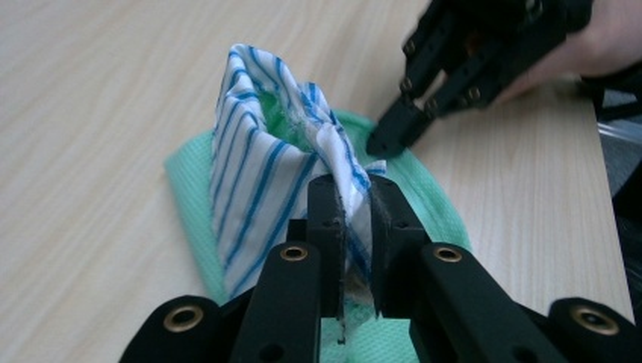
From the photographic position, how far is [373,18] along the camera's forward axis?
0.32 meters

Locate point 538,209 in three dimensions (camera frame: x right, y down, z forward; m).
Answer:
(0.141, 0.018, 0.213)

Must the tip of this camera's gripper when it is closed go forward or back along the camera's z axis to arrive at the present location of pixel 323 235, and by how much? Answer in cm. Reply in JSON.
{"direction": "back", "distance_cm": 3.7}

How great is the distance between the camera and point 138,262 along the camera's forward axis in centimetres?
17.7

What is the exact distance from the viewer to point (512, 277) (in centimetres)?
18.7

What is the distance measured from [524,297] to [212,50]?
286 millimetres

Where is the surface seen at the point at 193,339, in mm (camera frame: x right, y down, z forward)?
(-21, 25, 53)

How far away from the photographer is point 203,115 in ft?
0.78

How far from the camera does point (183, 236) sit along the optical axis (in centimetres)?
18.7

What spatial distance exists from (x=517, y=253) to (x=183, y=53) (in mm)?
286

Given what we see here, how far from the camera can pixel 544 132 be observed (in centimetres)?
25.1

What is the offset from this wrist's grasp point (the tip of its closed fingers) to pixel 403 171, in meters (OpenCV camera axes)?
(0.044, -0.014, 0.099)

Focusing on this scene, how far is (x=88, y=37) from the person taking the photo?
27.6 cm

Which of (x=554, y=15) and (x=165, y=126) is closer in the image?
(x=554, y=15)

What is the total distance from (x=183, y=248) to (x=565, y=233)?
0.23 metres

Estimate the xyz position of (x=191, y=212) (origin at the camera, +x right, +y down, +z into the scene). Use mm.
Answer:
(-74, 18, 188)

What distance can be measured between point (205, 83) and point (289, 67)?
0.07 m

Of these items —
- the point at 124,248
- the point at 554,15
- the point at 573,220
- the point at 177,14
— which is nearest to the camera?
the point at 554,15

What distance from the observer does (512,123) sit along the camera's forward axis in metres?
0.25

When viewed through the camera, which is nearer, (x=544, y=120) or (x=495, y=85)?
(x=495, y=85)

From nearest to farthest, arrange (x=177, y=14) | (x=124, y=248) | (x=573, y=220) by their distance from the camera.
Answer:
(x=124, y=248) < (x=573, y=220) < (x=177, y=14)

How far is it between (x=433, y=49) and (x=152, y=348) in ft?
0.63

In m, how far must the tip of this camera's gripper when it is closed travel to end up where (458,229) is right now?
0.11

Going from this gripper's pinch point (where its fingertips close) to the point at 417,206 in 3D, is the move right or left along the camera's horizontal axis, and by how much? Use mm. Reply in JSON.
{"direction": "right", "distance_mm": 49}

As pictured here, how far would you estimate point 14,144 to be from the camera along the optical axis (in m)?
0.21

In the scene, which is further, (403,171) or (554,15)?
(403,171)

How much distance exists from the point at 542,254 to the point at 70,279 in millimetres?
266
